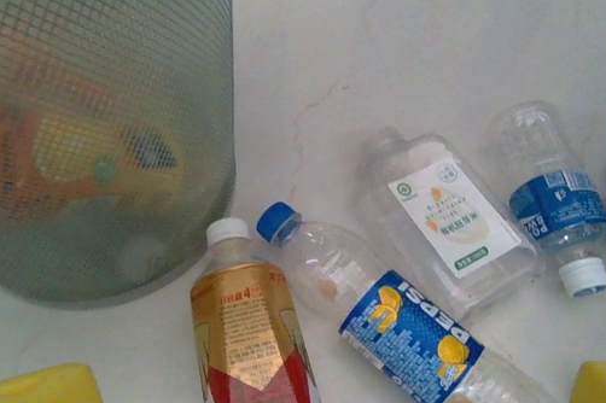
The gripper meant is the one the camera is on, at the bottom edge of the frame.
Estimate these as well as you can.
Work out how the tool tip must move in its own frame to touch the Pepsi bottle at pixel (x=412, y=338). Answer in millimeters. In the tool frame, the offset from the fingertips to the Pepsi bottle at pixel (x=412, y=338) is 49 mm right, 124 mm down and 158 mm forward.
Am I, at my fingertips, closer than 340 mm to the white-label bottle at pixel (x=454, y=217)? yes
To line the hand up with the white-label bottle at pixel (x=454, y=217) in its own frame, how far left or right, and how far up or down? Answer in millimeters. To line the gripper up with the white-label bottle at pixel (x=454, y=217) in its own frame, it should move 88 mm right and 82 mm down.
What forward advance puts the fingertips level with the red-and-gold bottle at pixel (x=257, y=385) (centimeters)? For the fingertips to be even with the red-and-gold bottle at pixel (x=257, y=385), the arm must advance 12.5 cm.
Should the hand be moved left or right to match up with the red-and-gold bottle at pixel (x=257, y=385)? The side of the gripper that the red-and-gold bottle at pixel (x=257, y=385) is on is the left.
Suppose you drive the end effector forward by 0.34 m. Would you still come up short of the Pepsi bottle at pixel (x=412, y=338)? no
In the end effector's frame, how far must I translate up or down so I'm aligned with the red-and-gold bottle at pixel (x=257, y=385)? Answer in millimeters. For the arm to point straight at the red-and-gold bottle at pixel (x=257, y=385), its up/down shift in the tool frame is 129 mm down.
